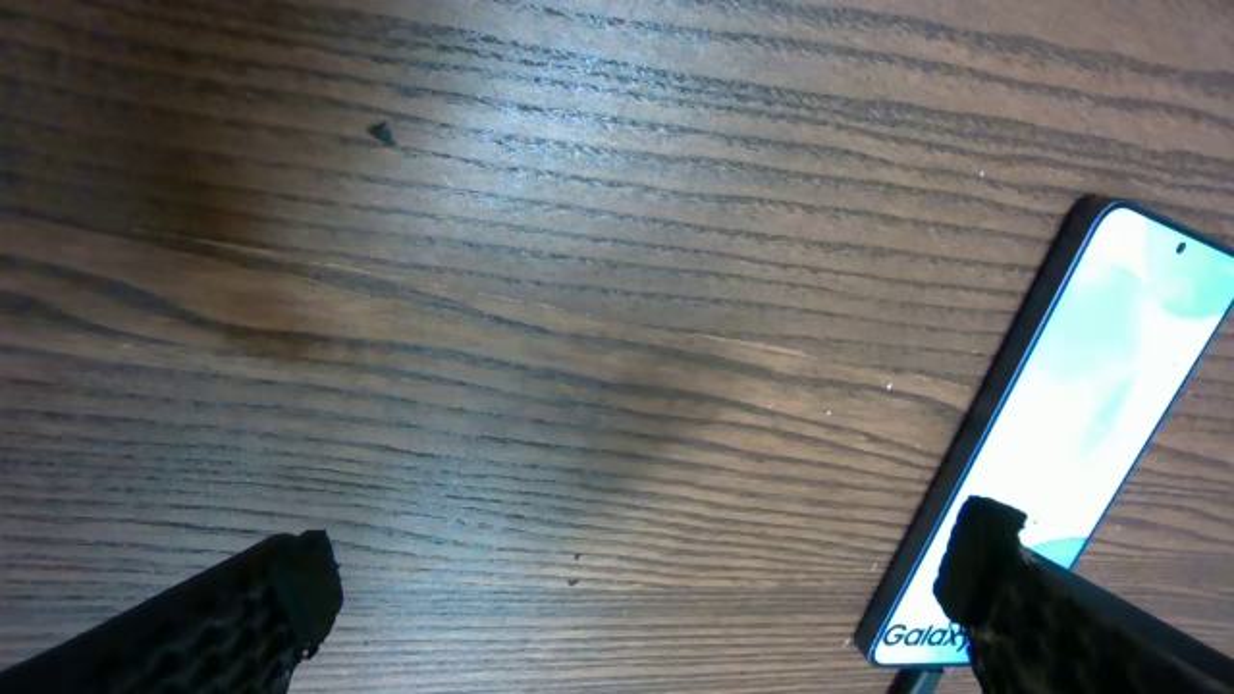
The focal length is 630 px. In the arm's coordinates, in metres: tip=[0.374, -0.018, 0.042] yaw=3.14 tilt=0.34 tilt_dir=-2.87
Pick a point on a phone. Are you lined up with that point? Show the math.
Phone: at (1128, 299)
Where the gripper would land: (541, 422)
Offset right in the image ≈ 0.167 m
Offset up in the image ≈ 0.017 m
Image right, in the arm's axes = (cos(yaw), sin(yaw)) = (cos(3.14), sin(3.14)) = (-1.000, 0.002)
Image up, in the arm's axes = (-sin(yaw), cos(yaw)) = (-0.002, -1.000)
Move = offset right × image right + offset up × image up = 0.167 × (-1.000, 0.002) + 0.017 × (-0.002, -1.000) = (-0.167, -0.017) m
New position = tip + move = (0.374, -0.018) + (-0.167, -0.017) = (0.207, -0.035) m
Length of the move = √((-0.167)² + (-0.017)²) = 0.168 m
Lined up (within 0.02 m)? 0.168 ≥ 0.02, so no
